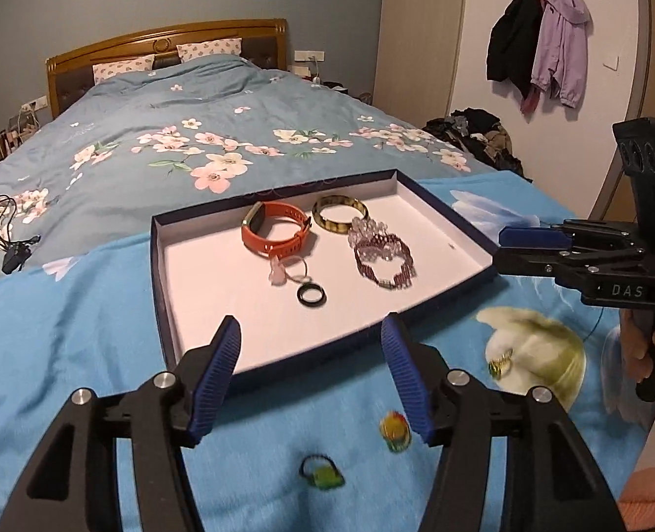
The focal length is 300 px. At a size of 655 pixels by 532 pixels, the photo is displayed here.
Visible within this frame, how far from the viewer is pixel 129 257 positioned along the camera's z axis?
252mm

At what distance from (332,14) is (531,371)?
101.99 inches

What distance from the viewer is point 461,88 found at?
5.257 feet

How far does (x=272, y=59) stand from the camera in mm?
1778

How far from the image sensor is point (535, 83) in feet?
3.332

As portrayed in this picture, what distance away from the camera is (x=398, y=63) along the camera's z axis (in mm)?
1987

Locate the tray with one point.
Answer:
(158, 269)

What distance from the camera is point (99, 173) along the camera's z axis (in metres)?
0.455

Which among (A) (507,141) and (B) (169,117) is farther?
(A) (507,141)

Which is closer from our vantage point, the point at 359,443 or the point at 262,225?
the point at 359,443

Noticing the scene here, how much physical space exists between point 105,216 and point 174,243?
23.3 centimetres

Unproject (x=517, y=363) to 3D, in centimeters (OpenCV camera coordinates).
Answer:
(15.6, 8.2, 20.4)

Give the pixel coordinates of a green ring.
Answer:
(322,473)

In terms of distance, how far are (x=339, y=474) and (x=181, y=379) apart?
119 millimetres

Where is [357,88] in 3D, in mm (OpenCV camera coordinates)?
(285, -1558, 2341)

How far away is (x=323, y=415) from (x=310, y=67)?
2.513 m

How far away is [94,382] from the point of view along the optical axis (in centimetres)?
15.5

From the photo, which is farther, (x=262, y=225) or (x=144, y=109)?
(x=144, y=109)

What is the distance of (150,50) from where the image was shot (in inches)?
53.37
